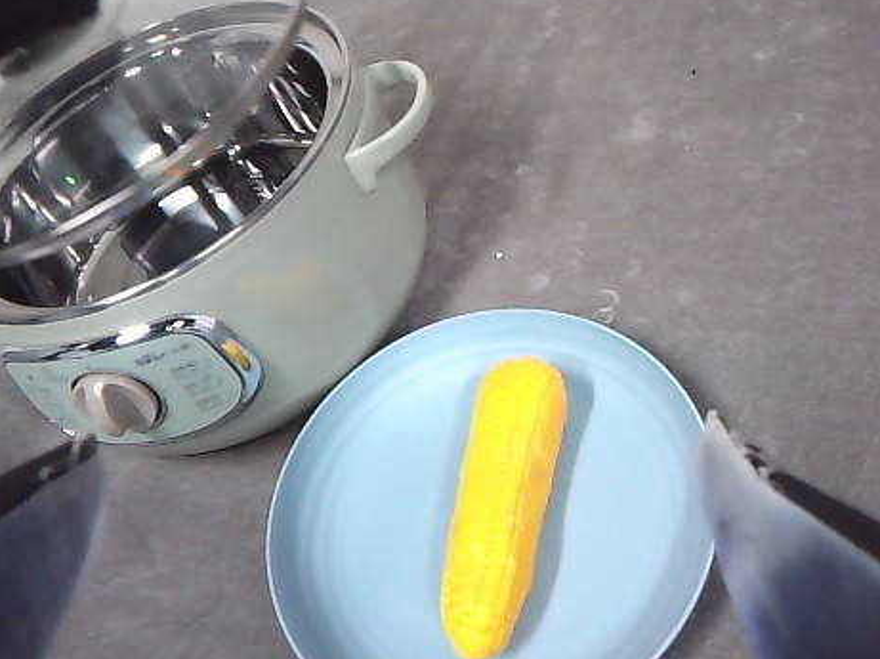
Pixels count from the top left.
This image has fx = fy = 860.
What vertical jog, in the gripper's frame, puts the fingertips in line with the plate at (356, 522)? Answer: down: 17.7 cm
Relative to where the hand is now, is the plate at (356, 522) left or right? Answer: left
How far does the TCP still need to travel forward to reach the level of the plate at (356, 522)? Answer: approx. 22.5 cm
